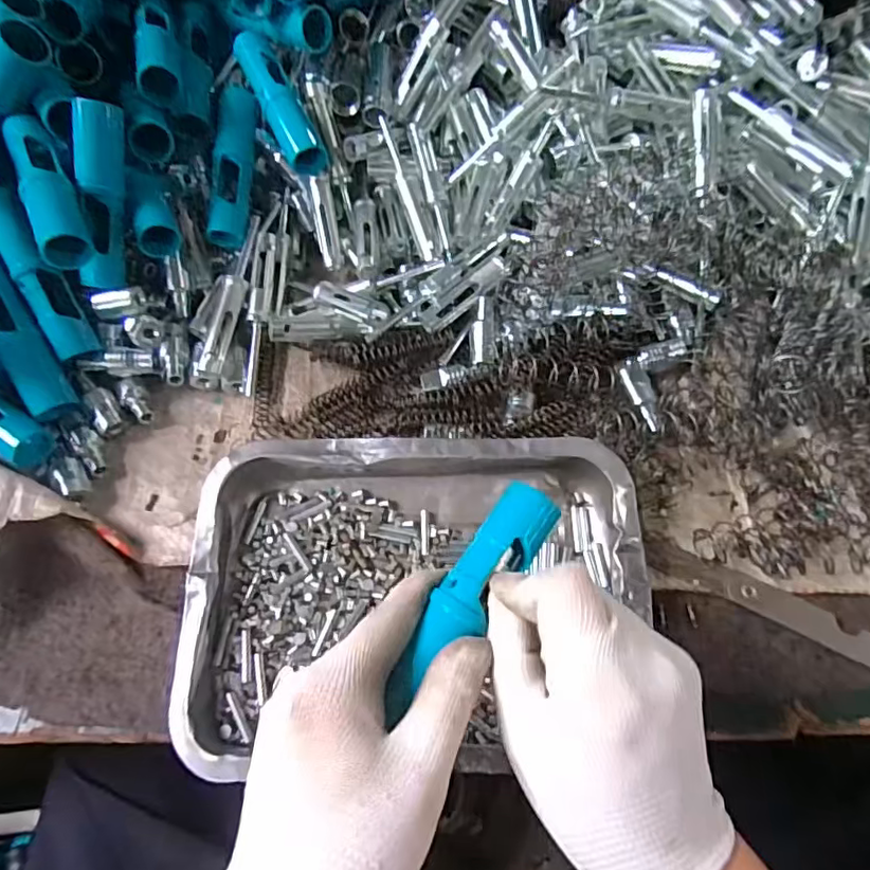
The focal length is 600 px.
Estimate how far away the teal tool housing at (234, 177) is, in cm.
46.5
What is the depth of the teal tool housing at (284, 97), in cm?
46.7
